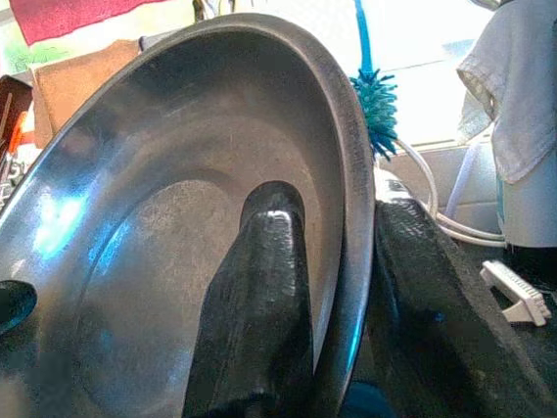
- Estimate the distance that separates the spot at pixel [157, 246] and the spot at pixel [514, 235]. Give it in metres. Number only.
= 0.356
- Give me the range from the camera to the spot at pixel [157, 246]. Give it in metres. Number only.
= 0.174
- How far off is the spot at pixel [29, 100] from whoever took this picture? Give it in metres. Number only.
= 0.673
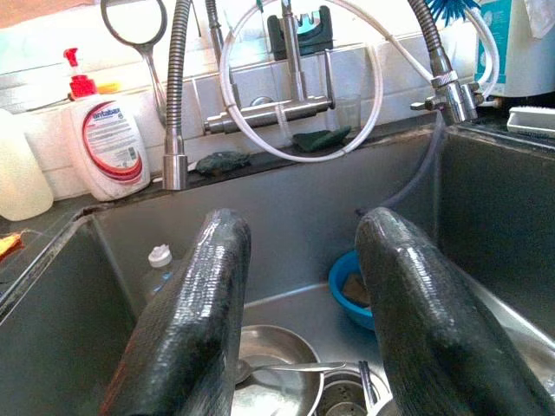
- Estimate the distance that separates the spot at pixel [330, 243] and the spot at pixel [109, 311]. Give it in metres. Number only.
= 0.322
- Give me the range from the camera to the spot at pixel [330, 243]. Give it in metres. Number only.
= 0.538
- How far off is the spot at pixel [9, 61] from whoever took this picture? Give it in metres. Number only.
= 0.513
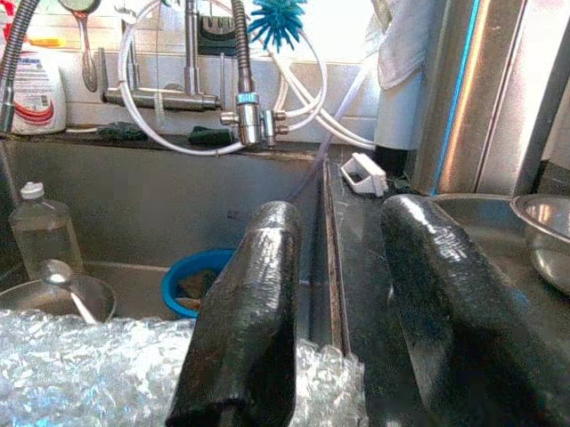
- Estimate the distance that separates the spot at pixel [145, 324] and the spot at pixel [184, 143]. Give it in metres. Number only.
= 0.422
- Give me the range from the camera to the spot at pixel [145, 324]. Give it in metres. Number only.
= 0.145
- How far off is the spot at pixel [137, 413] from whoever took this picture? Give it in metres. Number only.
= 0.111
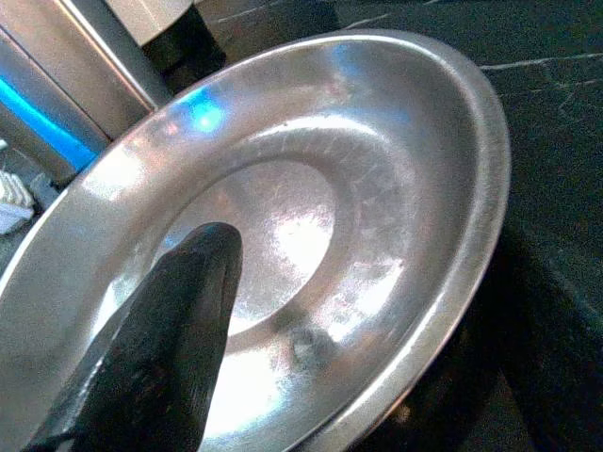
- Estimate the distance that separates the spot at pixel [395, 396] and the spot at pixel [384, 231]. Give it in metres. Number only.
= 0.068
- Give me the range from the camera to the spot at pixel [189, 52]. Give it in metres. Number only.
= 0.341
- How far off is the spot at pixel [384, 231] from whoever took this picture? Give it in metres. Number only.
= 0.127
